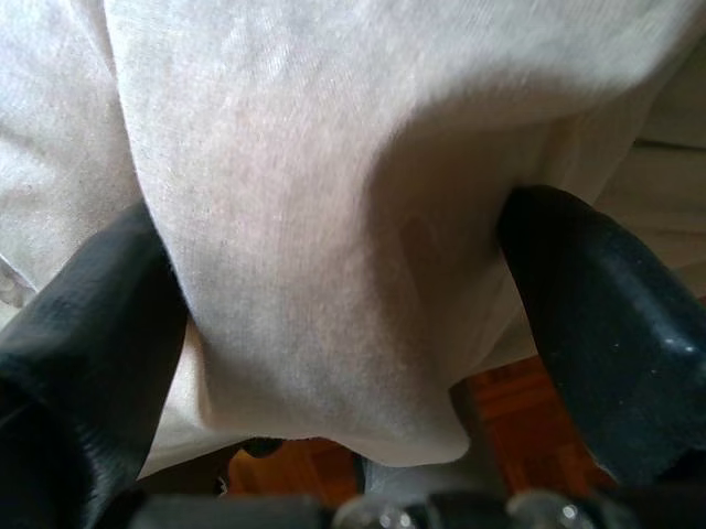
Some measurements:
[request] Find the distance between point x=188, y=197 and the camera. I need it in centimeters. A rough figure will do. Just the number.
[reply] 6
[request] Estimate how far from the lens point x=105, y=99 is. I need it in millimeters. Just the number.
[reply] 78
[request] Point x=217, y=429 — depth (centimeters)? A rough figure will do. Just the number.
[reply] 9
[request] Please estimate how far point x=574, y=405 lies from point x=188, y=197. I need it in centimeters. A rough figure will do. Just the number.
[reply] 7
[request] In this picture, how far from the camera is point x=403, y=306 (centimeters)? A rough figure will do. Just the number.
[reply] 6
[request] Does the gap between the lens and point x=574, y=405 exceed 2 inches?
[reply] yes
